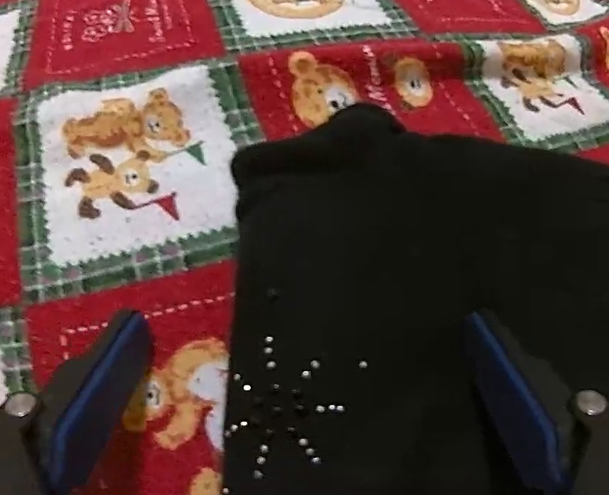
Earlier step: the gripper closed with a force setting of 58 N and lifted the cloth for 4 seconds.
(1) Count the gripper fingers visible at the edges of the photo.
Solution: Two
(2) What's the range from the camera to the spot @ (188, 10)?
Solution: 18.6cm.
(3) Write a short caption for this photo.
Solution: Gripper over black cloth with shiny studs
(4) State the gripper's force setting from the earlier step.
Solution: The gripper's force setting was 58 N.
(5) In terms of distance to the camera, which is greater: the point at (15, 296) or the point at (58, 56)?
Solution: The point at (58, 56).
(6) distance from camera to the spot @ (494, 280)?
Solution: 11.0cm.
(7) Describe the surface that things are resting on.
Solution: Red, green and white teddy bear fabric
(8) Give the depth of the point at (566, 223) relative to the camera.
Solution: 11.4cm.
